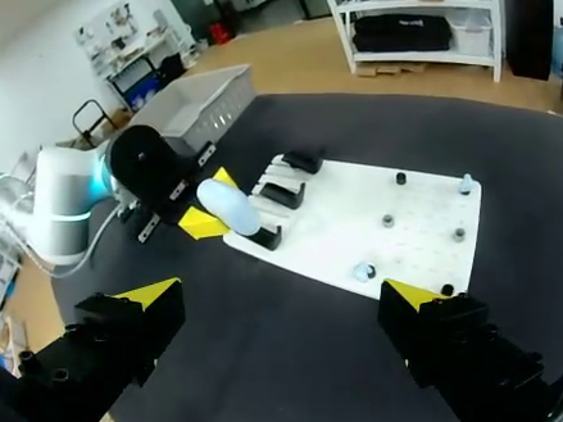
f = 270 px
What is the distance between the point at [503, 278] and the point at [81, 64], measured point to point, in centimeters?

The distance from the point at [503, 278] to the point at [81, 64] is 462.0 cm.

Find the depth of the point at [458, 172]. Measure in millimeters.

From the lens, the point at [458, 172] is about 278 mm away.

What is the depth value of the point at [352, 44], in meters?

The depth of the point at [352, 44] is 1.737 m.

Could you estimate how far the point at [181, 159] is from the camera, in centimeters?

The camera is separated from the point at [181, 159] by 28.8 cm.

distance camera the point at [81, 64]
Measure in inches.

The point at [81, 64] sits 108.1 in from the camera.

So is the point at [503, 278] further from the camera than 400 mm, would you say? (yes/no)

no

